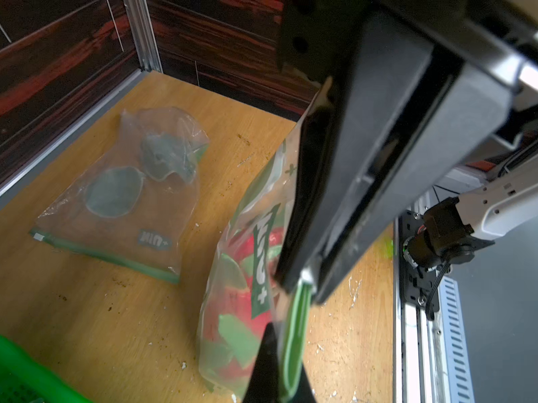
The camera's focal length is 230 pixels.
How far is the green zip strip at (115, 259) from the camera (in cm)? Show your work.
Physical size ~ 25.4 cm
Opposite edges: (29, 232), (178, 280)
Size in the image = sqrt((178 - 29)**2 + (280 - 232)**2) = 157 px
Depth = focal length * physical size / size in the image = 230 * 25.4 / 157 = 37.2 cm
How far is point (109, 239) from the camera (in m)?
0.379
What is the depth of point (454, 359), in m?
0.384
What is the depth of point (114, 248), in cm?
37.6
